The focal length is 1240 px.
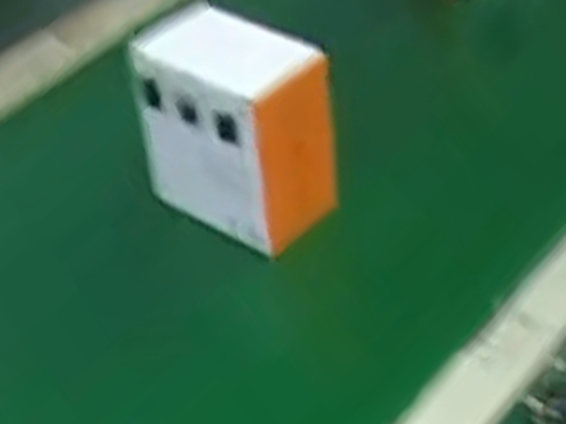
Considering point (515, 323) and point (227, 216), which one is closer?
point (515, 323)

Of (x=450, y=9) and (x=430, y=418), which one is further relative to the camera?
(x=450, y=9)

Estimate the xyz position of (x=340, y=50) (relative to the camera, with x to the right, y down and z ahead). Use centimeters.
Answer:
(5.3, -14.8, 113.0)

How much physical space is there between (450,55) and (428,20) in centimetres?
3.8

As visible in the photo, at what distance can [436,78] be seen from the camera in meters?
1.105

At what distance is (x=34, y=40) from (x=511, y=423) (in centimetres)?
51.1

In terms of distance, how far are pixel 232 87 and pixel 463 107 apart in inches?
18.55

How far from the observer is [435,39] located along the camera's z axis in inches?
41.87

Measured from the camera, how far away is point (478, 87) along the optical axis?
43.19 inches

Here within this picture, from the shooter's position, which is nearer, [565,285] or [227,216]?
[565,285]

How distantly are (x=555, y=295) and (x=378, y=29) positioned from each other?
1.538 ft

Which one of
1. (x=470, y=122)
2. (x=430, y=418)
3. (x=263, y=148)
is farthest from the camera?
(x=470, y=122)

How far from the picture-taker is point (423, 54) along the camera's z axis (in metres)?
1.084

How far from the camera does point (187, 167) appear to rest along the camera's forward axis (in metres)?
0.747

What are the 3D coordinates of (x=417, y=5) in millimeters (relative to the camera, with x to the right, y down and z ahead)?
(113, -175, 1044)

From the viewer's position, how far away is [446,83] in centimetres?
110.3

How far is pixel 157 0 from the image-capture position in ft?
3.194

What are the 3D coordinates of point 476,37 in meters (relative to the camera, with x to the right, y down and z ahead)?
(0.164, -0.148, 1.042)

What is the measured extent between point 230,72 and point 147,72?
0.055 m

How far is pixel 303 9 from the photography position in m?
1.117

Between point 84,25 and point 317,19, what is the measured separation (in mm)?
247

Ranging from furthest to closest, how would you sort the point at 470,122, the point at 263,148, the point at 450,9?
the point at 470,122 → the point at 450,9 → the point at 263,148

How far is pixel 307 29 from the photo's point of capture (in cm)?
113.3
